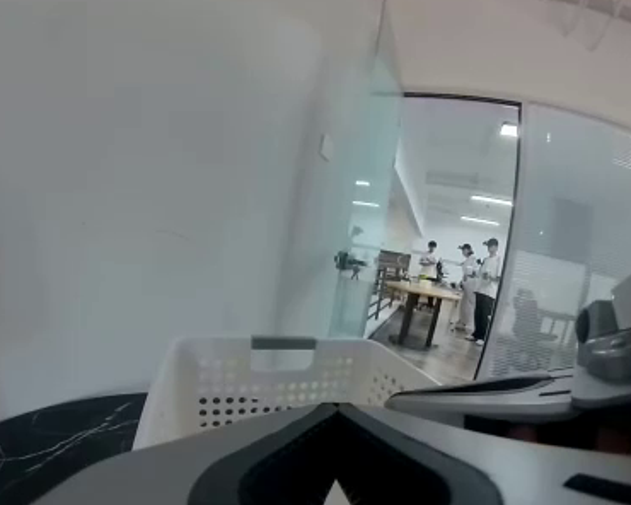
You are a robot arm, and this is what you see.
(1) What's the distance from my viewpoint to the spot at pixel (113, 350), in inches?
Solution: about 16.0 inches
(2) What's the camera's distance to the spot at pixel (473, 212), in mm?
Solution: about 2227 millimetres
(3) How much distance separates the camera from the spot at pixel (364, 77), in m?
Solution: about 1.227 metres
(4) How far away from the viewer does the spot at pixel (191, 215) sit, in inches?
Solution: about 21.6 inches
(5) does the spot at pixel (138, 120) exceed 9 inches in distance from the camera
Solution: yes
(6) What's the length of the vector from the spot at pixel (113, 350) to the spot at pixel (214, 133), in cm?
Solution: about 50.6 centimetres
